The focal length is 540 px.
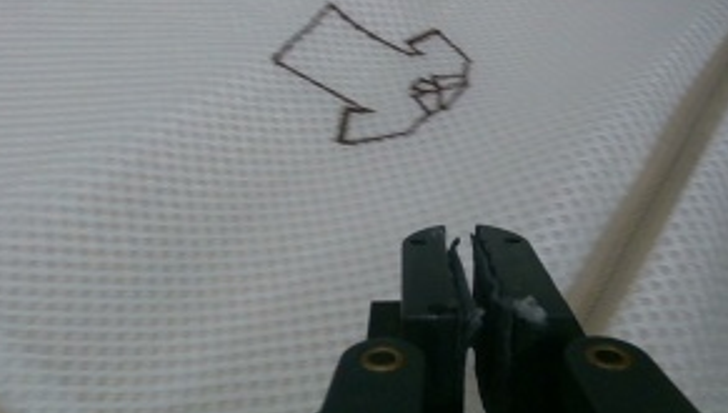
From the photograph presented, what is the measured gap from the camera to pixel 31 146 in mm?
182

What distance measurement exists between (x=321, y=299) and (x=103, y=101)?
103 millimetres

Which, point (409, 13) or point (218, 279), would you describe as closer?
point (218, 279)

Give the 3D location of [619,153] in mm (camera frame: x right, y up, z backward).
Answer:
(85, 18, -174)

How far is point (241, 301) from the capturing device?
6.11 inches

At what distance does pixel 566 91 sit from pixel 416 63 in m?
0.06

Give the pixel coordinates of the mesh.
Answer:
(138, 206)

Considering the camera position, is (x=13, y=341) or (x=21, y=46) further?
(x=21, y=46)

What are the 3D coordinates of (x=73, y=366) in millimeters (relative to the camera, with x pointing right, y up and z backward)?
(-74, -41, -145)

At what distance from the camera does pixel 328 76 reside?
19.9 cm

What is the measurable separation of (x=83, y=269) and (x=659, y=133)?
0.612ft

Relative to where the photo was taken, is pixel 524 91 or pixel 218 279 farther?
pixel 524 91

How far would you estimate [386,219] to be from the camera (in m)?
0.17

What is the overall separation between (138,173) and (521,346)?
141mm

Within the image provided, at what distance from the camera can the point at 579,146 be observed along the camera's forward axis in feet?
0.58

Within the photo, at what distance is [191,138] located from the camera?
0.602ft

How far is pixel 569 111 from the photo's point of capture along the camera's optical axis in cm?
18.8

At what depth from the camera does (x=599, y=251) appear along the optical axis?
158 millimetres
